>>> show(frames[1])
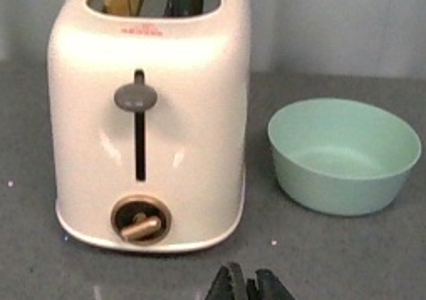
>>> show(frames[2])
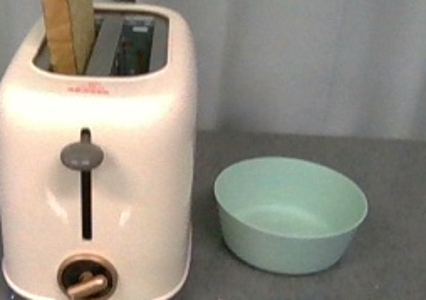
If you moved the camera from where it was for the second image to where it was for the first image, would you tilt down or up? down
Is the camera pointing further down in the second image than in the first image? no
